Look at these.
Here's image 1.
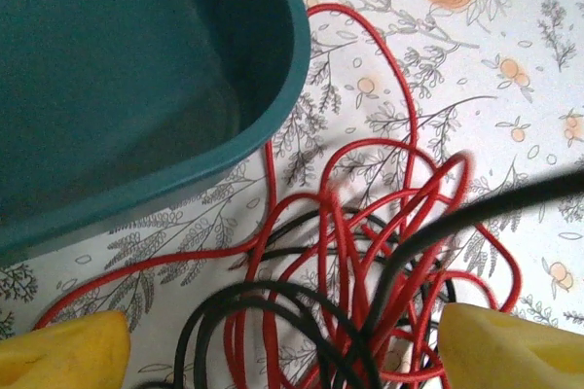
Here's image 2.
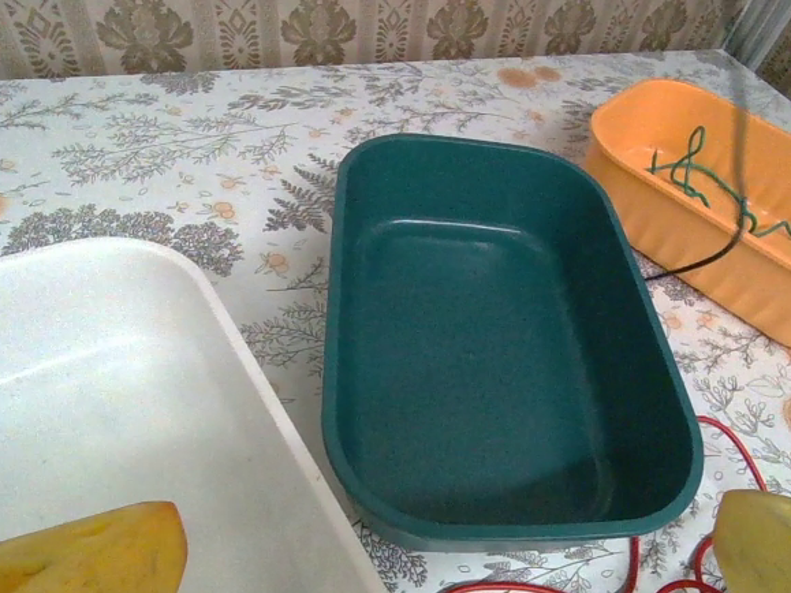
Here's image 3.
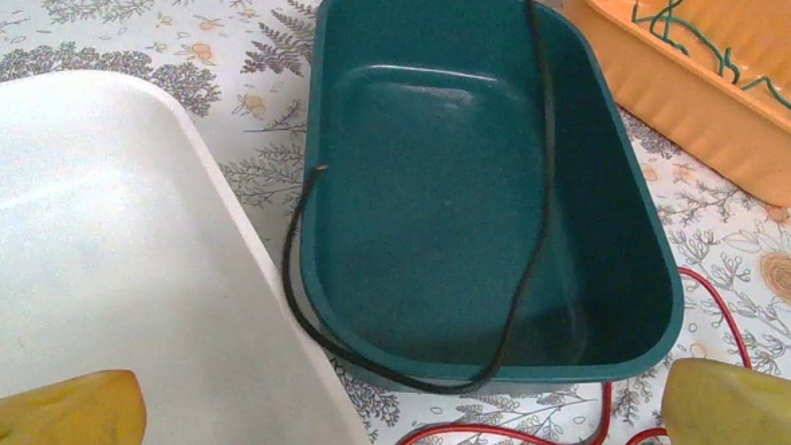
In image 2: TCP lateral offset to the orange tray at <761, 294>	Right: 21 cm
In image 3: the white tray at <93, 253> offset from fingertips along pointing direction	14 cm
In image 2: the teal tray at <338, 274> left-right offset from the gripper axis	Left: 5 cm
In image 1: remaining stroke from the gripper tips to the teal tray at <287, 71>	5 cm
